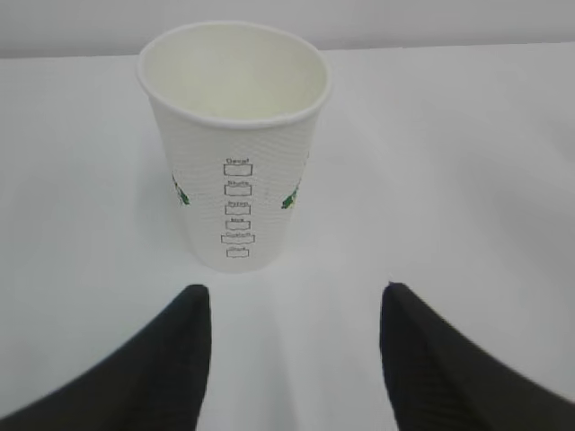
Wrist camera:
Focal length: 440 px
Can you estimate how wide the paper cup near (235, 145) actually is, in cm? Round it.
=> ~7 cm
